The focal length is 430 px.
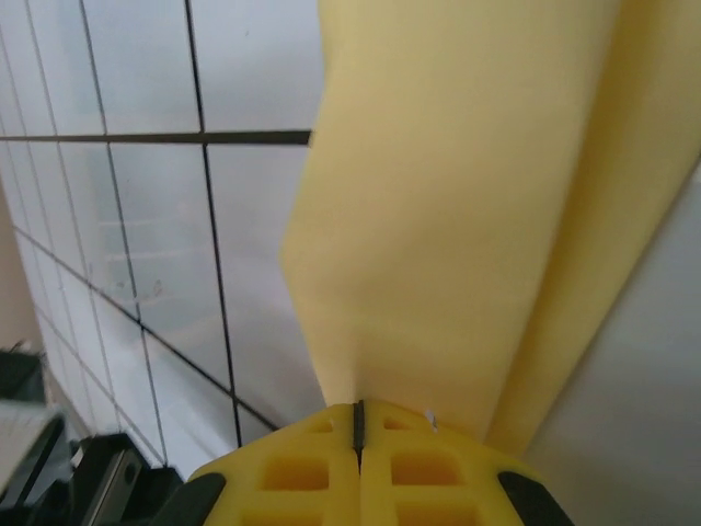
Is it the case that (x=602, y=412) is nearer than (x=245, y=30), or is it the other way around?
(x=602, y=412)

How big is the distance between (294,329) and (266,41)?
0.261 feet

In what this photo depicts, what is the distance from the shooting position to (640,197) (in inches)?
2.43

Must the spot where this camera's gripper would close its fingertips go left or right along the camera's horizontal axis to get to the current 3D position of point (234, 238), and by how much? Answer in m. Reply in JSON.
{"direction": "left", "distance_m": 0.040}

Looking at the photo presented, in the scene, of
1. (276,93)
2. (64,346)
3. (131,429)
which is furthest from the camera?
(64,346)

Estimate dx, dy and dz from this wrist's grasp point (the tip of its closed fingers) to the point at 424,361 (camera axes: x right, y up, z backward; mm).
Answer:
(13, 15, 3)

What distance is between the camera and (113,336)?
0.961 ft

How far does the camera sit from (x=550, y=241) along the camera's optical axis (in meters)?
0.072

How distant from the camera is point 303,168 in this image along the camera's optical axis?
11.1 centimetres

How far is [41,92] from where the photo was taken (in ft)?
0.921

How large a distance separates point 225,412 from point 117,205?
0.400ft

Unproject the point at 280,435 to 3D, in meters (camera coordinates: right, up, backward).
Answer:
(-0.012, -0.029, -0.075)

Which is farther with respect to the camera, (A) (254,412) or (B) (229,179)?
(A) (254,412)

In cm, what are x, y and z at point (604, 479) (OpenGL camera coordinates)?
(4.4, -3.6, -7.4)

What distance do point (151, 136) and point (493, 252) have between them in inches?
5.89

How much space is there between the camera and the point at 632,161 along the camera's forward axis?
6.2cm

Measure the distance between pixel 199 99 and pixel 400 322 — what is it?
101mm

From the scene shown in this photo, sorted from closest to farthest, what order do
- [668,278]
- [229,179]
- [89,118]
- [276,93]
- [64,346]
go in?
[668,278], [276,93], [229,179], [89,118], [64,346]

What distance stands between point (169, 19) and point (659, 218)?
151 mm

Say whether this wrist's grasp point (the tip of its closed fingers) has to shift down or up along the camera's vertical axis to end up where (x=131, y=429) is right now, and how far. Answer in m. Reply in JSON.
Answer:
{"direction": "down", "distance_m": 0.086}

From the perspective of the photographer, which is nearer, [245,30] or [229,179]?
[245,30]

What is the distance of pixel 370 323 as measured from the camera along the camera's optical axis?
9.6 cm

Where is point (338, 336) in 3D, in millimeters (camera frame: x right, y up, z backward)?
(-3, -16, -103)

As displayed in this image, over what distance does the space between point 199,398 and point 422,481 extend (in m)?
0.156

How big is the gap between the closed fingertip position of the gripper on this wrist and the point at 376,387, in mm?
10

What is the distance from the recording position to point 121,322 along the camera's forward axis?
27.0 cm

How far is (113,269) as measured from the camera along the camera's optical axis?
0.255m
